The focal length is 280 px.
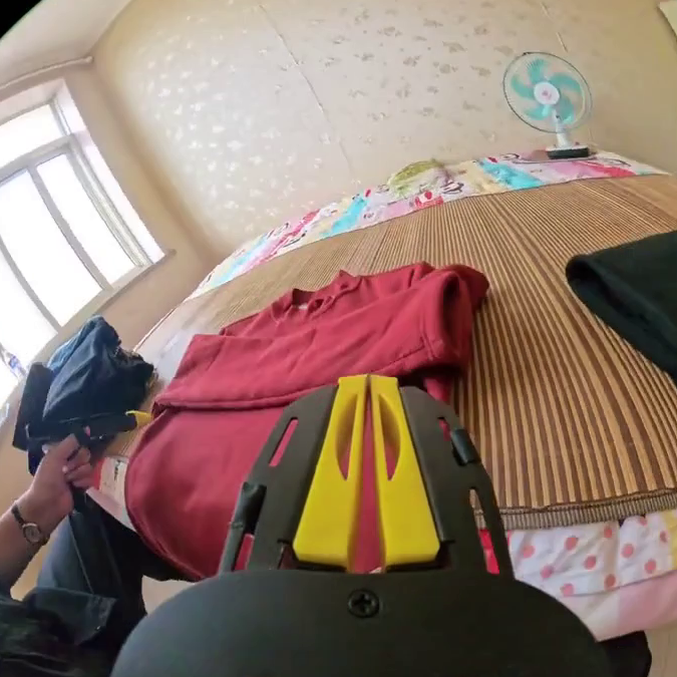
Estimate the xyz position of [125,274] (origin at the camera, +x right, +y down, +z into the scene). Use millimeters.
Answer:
(-1977, -668, 2191)

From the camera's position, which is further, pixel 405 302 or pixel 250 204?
pixel 250 204

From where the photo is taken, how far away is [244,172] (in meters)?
2.012

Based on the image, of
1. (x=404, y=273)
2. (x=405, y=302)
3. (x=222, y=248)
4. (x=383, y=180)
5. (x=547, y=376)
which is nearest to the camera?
(x=547, y=376)

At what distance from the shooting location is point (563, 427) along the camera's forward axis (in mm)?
199

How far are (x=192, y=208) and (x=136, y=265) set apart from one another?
0.747 metres

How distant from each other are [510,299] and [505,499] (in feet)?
1.010

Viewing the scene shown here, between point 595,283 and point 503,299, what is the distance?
0.470ft

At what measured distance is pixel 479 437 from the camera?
0.238 metres

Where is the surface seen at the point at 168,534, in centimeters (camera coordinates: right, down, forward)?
(-25.4, 26.6, 29.5)

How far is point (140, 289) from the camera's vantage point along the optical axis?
2.112 meters

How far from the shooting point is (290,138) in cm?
176.1

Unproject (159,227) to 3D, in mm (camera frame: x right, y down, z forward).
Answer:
(-1682, -1100, 2285)

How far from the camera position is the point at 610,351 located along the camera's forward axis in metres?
0.228

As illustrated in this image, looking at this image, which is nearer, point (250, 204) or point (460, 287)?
point (460, 287)

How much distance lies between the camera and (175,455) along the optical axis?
1.278 feet

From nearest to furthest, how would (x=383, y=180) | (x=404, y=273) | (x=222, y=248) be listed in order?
(x=404, y=273) < (x=383, y=180) < (x=222, y=248)

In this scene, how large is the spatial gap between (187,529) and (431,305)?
420 mm

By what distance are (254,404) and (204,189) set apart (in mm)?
2544

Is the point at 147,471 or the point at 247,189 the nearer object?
the point at 147,471

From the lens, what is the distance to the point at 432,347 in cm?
27.4

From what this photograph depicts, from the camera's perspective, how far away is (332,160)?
1803 mm

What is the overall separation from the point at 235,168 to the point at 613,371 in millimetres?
2556
